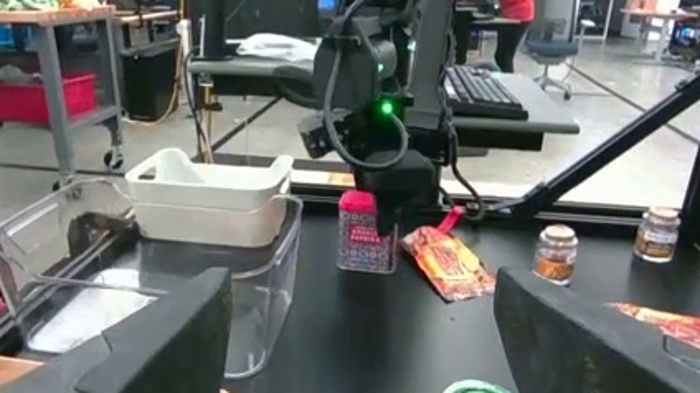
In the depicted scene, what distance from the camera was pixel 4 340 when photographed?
458 millimetres

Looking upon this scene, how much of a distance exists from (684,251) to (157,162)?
0.70 meters

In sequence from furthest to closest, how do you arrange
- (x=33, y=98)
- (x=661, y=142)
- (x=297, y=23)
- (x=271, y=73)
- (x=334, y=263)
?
(x=661, y=142) > (x=33, y=98) > (x=297, y=23) > (x=271, y=73) > (x=334, y=263)

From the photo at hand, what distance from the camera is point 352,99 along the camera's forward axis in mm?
478

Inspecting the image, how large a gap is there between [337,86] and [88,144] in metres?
3.60

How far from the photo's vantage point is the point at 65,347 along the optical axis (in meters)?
0.47

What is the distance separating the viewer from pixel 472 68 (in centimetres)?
146.4

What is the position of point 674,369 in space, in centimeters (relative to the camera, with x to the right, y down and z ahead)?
(3.9, 2.1, 6.7)

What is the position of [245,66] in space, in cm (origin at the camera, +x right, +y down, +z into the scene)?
(-22.3, -27.4, 111.8)

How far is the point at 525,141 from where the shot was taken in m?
1.07

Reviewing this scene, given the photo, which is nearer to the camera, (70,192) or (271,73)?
(70,192)

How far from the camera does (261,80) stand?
112.9 cm

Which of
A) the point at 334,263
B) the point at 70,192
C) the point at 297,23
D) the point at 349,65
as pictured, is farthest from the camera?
the point at 297,23

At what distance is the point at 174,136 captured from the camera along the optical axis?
12.554 feet

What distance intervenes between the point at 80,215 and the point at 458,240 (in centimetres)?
44.8

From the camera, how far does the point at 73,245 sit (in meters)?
0.58

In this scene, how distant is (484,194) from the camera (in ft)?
2.70

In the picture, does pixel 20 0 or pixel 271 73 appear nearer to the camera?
pixel 271 73

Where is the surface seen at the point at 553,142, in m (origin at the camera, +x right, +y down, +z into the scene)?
(0.393, -0.105, 1.063)

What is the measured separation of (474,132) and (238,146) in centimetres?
276.8

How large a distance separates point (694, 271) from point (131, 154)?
11.108 feet

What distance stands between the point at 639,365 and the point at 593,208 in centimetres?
78.2

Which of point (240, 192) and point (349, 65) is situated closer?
point (349, 65)
